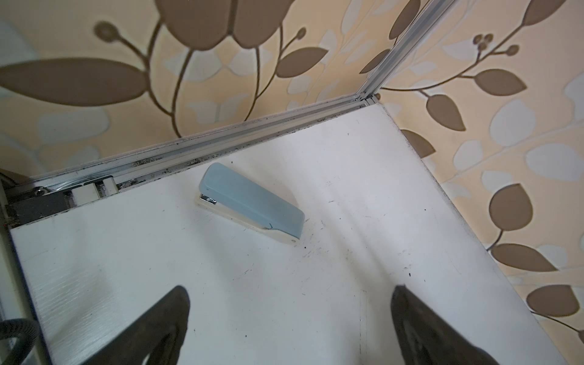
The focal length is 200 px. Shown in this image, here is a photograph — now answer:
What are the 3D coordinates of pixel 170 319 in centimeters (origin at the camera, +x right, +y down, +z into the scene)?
(-4.8, 5.0, 8.0)

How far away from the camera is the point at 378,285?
0.344m

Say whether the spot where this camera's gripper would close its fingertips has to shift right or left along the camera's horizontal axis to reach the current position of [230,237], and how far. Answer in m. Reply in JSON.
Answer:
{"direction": "left", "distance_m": 0.083}

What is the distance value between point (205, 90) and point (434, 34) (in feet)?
1.768

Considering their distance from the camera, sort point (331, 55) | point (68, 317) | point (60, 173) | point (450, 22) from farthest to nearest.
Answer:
point (450, 22)
point (331, 55)
point (60, 173)
point (68, 317)

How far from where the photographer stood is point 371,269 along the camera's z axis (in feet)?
1.154

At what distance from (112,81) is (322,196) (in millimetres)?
315

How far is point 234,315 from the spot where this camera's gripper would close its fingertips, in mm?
193

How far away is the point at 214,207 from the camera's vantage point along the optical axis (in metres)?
0.273

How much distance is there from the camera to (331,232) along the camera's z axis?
1.138ft

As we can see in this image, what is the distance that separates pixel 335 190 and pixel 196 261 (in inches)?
10.08

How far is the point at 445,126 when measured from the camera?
522 millimetres

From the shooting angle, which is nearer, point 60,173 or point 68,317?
point 68,317

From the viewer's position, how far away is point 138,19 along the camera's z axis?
183 mm

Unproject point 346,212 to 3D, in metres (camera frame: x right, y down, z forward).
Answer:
(0.102, 0.053, 0.378)

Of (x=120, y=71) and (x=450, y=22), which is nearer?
(x=120, y=71)

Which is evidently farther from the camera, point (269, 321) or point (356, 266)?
point (356, 266)

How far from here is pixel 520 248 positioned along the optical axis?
1.606 ft

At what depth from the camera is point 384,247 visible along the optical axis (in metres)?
0.382

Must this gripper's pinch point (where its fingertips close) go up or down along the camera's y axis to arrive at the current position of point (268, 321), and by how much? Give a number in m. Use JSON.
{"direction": "down", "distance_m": 0.114}

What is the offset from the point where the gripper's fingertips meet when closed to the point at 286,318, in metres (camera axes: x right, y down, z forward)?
(-0.006, 0.116, 0.173)

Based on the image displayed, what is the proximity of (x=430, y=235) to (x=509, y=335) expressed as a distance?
246 millimetres

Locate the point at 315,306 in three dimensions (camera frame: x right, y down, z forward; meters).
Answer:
(0.034, 0.164, 0.288)

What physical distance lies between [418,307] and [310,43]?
0.368 metres

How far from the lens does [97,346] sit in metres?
0.192

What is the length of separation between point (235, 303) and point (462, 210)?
616 mm

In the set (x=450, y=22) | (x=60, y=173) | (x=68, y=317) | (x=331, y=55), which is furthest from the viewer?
(x=450, y=22)
